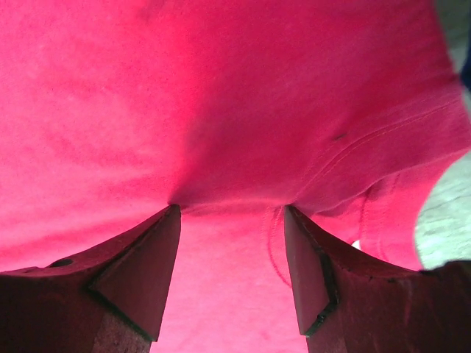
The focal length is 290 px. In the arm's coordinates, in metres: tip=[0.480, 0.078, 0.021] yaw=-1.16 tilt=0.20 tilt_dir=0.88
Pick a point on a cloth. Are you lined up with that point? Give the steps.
Cloth: pixel (235, 110)
Where the gripper would land: (231, 208)
Offset right in the image ≈ 0.003 m
Offset up in the image ≈ 0.057 m
Image right, in the arm's axes = (cos(yaw), sin(yaw)) = (cos(-1.16), sin(-1.16)) = (0.399, -0.917)
Image up, in the arm's axes = (-sin(yaw), cos(yaw)) = (0.917, 0.399)
Move = offset right · image right + offset up · image up = 0.003 · (0.399, -0.917) + 0.057 · (0.917, 0.399) = (0.053, 0.020) m
Target = tip + move = (0.480, 0.078) + (0.053, 0.020) = (0.533, 0.098) m
Distance to move = √(0.053² + 0.020²) = 0.057 m
Lined up (within 0.02 m)? 0.057 ≥ 0.02, so no
